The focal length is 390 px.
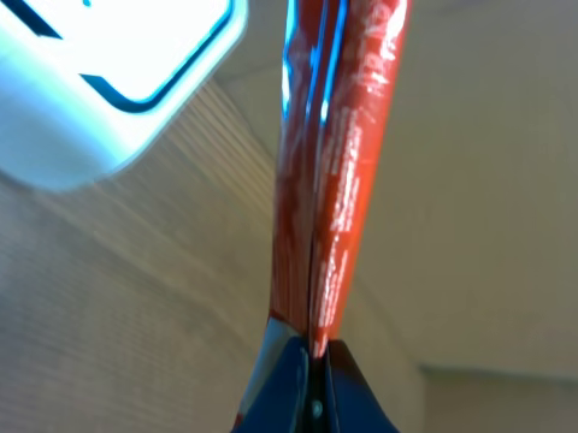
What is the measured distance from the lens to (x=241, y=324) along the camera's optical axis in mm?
295

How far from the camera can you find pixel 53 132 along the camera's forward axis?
15.2cm

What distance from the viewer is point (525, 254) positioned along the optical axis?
389 mm

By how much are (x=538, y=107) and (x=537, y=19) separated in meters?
0.065

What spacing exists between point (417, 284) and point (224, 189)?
12.37 inches

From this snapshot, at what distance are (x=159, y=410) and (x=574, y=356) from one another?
59.7 centimetres

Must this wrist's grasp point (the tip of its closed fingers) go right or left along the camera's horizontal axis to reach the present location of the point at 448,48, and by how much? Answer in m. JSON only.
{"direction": "right", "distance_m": 0.097}

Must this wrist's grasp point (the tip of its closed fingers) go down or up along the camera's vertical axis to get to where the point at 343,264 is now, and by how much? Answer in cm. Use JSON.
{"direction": "up", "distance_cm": 2.5}

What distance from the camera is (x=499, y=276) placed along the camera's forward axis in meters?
0.432

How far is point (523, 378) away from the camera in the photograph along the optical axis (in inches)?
26.39

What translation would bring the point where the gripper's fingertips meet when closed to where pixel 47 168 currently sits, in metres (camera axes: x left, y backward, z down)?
(0.107, -0.074, -0.054)

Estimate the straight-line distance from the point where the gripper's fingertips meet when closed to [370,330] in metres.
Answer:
0.437

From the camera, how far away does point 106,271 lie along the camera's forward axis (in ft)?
0.694

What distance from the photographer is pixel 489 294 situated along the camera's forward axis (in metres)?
0.468

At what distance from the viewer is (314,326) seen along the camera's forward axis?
2.99 inches

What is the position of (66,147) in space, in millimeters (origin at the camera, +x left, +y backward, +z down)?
(85, -157, -27)

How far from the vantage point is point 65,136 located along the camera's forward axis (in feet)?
0.501

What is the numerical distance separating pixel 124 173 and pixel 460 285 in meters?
0.407

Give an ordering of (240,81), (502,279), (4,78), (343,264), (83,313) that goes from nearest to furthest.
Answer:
(343,264) < (4,78) < (83,313) < (240,81) < (502,279)

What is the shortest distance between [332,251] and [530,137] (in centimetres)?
27.8

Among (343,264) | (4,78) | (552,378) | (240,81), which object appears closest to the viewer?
(343,264)

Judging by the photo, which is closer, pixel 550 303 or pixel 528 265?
pixel 528 265

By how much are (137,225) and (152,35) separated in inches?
4.29

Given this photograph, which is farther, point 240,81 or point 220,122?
point 240,81

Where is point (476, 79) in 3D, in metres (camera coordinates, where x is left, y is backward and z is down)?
(-0.129, -0.258, -0.094)

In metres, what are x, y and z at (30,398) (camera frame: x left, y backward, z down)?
(0.111, -0.178, 0.079)

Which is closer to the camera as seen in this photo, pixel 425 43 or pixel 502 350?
pixel 425 43
